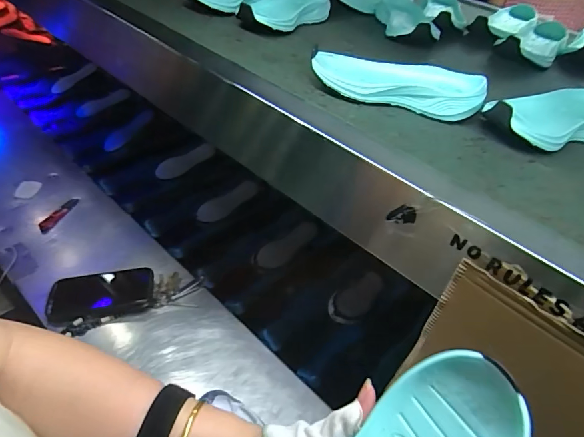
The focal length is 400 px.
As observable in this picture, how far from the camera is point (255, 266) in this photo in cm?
82.1

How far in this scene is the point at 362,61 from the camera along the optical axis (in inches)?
19.12

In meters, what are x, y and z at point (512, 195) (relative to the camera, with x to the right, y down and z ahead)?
(0.192, -0.020, 0.347)

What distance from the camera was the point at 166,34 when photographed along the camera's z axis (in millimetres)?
502

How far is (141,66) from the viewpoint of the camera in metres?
0.55

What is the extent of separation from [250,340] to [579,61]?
2.249 ft

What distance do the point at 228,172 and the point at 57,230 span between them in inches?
15.81

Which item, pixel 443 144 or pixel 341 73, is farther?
pixel 341 73

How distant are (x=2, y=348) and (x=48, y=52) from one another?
5.070 ft

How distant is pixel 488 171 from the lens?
372 mm

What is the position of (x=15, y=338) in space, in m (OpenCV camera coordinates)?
(-0.197, 0.085, 0.284)

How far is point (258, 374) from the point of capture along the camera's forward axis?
2.053ft

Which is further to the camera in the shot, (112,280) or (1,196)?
(1,196)

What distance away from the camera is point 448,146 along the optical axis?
1.287ft

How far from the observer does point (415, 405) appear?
0.833ft

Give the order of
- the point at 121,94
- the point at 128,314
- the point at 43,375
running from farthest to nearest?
the point at 121,94 → the point at 128,314 → the point at 43,375

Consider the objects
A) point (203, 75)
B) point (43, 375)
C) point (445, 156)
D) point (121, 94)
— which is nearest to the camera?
point (43, 375)

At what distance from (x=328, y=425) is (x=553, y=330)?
0.18 metres

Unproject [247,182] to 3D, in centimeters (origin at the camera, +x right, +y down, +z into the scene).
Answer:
(-11.0, -8.7, 97.2)

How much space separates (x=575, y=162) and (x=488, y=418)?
0.30 meters

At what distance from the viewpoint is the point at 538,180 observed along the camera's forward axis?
1.210 feet

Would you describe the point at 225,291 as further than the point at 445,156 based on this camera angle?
Yes

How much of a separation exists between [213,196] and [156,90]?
16.50 inches
